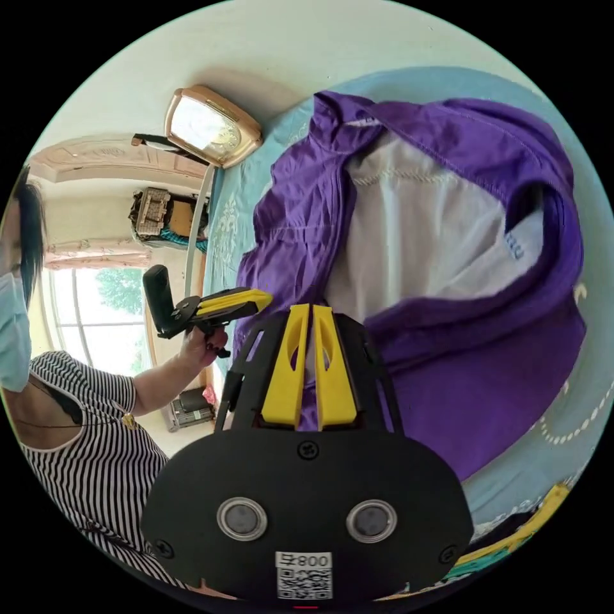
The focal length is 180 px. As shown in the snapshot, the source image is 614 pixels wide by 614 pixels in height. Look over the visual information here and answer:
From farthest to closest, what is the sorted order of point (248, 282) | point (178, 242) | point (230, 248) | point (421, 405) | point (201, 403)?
1. point (201, 403)
2. point (178, 242)
3. point (230, 248)
4. point (248, 282)
5. point (421, 405)

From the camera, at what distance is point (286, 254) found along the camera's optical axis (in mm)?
283

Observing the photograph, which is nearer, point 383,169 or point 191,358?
point 383,169

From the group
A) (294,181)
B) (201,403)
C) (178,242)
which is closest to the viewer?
(294,181)

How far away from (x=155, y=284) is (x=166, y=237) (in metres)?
1.73

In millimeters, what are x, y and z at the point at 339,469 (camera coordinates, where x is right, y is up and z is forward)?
(8, -44, 39)

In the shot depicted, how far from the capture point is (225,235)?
522 millimetres

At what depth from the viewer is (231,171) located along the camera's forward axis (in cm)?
50.5

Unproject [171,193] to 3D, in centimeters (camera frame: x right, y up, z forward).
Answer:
(-126.8, 108.5, 112.4)

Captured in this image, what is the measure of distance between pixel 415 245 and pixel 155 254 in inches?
96.65

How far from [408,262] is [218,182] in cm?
76.4

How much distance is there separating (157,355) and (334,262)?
9.423ft

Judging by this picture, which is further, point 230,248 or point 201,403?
point 201,403

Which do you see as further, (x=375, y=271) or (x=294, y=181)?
(x=294, y=181)

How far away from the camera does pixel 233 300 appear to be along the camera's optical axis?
23.7cm

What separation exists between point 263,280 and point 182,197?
1748 millimetres

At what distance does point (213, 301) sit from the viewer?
238 mm

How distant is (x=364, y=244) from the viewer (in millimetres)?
186

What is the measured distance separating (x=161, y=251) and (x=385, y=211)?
241.2 cm

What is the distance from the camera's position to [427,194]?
0.13 metres

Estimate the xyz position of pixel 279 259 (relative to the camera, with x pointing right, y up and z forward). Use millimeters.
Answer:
(-51, 89, 292)

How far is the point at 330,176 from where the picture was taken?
18.3 cm

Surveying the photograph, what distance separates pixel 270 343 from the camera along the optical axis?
0.09 metres
